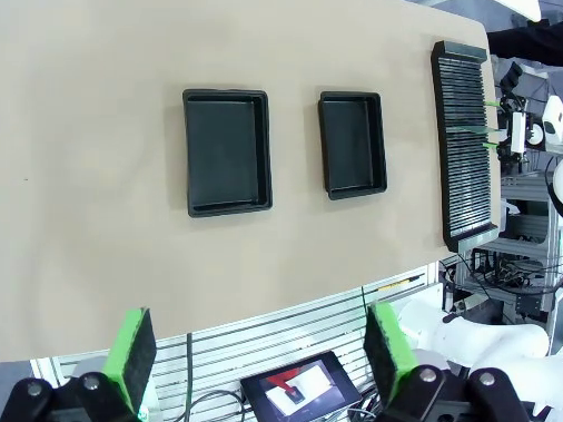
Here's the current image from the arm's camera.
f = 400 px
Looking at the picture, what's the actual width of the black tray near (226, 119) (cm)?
around 12.8 cm
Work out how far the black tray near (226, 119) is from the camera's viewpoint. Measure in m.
around 0.629 m
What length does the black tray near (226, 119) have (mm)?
around 189 mm
